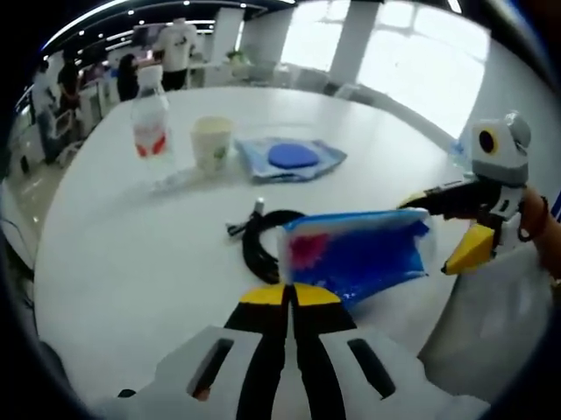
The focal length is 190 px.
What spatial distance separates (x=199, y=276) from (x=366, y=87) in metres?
2.933

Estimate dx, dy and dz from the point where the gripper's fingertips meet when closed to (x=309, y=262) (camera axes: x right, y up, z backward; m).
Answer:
(0.018, 0.010, -0.001)

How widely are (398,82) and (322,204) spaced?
2.605 metres

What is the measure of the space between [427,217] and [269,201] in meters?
0.202

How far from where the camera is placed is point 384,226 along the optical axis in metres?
0.128

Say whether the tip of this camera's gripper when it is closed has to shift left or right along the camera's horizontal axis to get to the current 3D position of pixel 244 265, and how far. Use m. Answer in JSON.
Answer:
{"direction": "left", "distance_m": 0.044}

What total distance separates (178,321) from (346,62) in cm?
331.2

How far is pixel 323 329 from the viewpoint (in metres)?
0.064

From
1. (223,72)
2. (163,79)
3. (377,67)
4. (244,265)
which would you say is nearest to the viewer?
(244,265)

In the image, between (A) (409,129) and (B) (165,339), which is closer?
(B) (165,339)

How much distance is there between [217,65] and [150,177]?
2921 millimetres

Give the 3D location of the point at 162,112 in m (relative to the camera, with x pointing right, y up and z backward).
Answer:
(-0.153, 0.113, -0.168)

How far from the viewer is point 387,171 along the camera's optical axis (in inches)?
17.37

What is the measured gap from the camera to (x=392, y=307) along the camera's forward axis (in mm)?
177

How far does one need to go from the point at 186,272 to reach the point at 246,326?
132 millimetres

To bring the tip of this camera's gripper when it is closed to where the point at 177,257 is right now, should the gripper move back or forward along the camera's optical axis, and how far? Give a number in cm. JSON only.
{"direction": "forward", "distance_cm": 4.7}

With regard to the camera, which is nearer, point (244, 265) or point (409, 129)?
point (244, 265)

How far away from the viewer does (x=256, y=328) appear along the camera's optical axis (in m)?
0.066

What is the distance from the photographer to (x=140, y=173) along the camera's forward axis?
244 millimetres

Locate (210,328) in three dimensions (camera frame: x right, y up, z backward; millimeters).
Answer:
(-33, -52, -61)

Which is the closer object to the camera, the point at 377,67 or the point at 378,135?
the point at 378,135

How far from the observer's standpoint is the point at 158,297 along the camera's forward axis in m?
0.134

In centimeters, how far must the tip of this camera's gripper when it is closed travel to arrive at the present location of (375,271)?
7.6

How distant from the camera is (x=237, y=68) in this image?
7.704 ft

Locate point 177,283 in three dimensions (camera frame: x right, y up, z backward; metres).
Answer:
(-0.112, -0.079, -0.152)

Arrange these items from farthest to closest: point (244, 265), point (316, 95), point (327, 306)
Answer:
1. point (316, 95)
2. point (244, 265)
3. point (327, 306)

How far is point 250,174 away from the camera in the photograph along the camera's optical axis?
0.981ft
